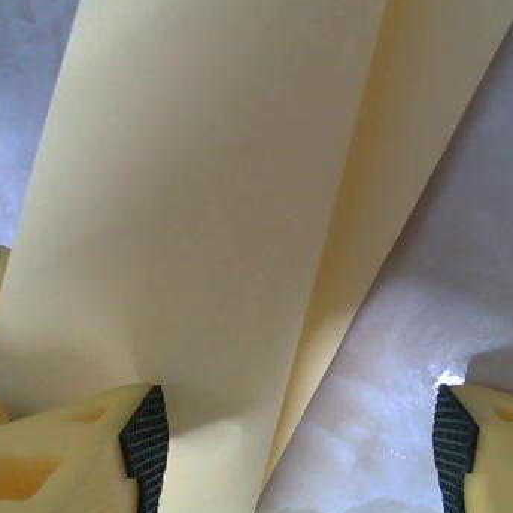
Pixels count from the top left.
- side shift to align with the paper near (190, 158) (cm; count left as positive): 1.8
- remaining stroke from the gripper tips to the paper near (190, 158) (cm): 2.1
- the paper near (190, 158) height off gripper centerline, wrist view (cm; use signs: + is up): 3.5
